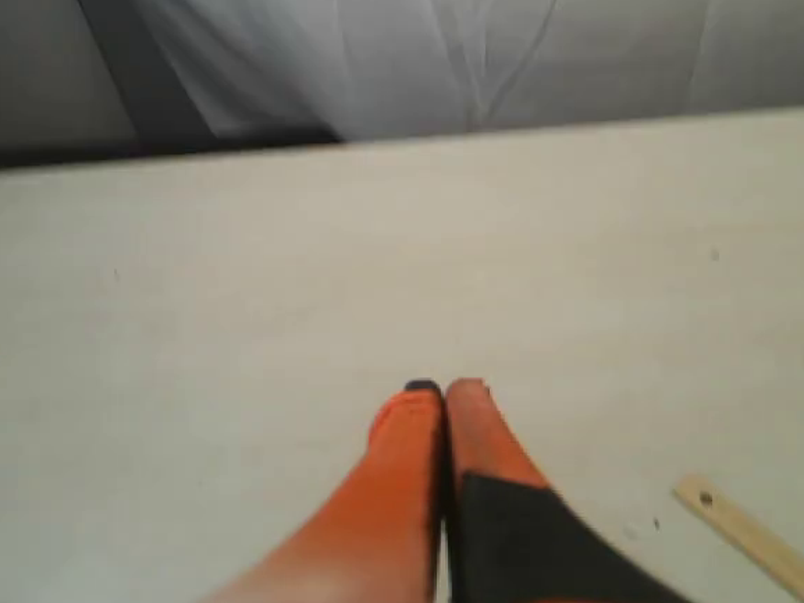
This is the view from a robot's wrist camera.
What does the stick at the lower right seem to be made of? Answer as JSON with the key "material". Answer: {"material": "wood"}
Relative to where the hand is now, is the dotted stick seen at (762,547) left or right? Answer: Right.
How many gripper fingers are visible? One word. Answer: Two
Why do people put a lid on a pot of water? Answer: A lid traps heat so the water boils faster.
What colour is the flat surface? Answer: The flat surface is a pale cream colour.
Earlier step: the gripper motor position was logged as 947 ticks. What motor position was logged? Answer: The logged motor position was 947 ticks.
